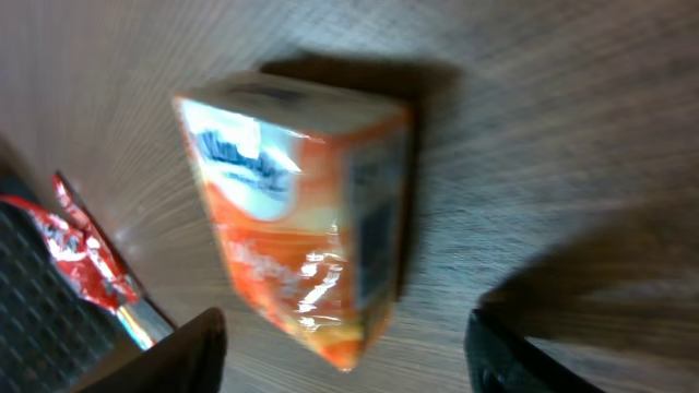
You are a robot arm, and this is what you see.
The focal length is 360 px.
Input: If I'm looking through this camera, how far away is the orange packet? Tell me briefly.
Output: Looks like 2.5 inches.
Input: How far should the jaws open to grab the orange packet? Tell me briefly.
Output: 2.1 inches or so.
